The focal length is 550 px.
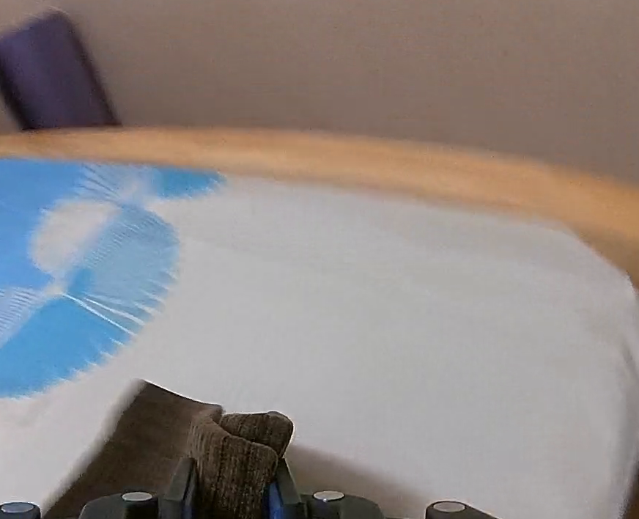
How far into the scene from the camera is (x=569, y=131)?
2.406 ft

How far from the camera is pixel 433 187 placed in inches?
18.71

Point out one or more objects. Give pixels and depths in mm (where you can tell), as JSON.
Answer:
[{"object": "pants", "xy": [231, 475]}, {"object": "bedspread", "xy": [385, 306], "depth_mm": 398}]

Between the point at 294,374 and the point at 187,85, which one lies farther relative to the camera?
the point at 187,85

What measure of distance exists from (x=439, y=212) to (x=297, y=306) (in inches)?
5.75

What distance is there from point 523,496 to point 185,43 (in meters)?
0.989

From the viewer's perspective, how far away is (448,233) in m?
0.439

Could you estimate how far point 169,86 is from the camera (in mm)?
1093

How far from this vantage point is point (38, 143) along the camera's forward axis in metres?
0.853

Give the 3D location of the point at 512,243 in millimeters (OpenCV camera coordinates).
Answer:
(152, -16, 413)

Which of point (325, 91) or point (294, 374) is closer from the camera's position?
point (294, 374)

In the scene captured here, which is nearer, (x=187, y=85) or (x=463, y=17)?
(x=463, y=17)

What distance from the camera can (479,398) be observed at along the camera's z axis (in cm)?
32.0

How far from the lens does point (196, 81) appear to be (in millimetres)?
1046

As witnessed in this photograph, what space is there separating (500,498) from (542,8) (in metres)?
0.639

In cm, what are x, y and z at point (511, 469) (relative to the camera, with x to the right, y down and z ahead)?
(11.1, 11.2, 27.9)

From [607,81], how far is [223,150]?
0.525 metres

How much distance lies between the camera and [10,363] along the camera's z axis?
449 mm
